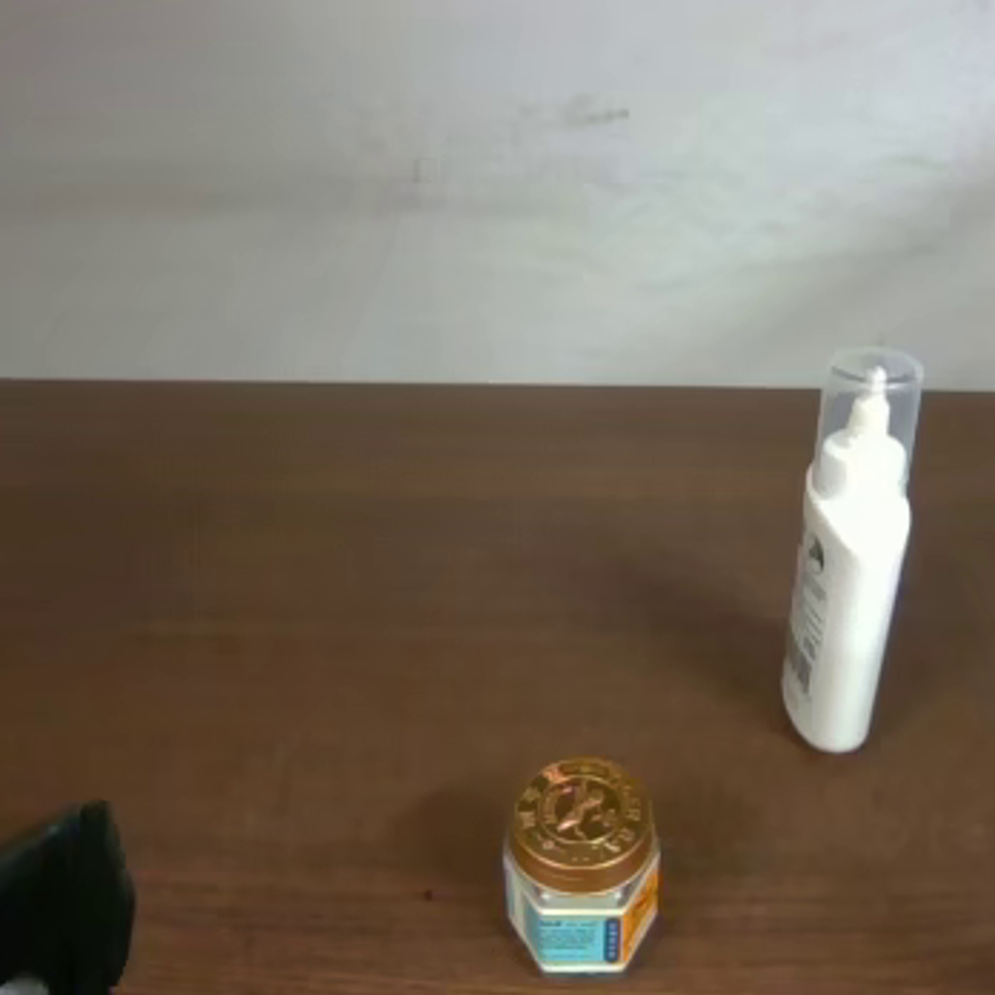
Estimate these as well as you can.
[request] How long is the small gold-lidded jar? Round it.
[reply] 0.06m
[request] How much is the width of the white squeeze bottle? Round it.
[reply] 0.03m
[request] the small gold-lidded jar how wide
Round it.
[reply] 0.04m
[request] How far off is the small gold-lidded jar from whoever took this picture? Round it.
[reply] 0.25m
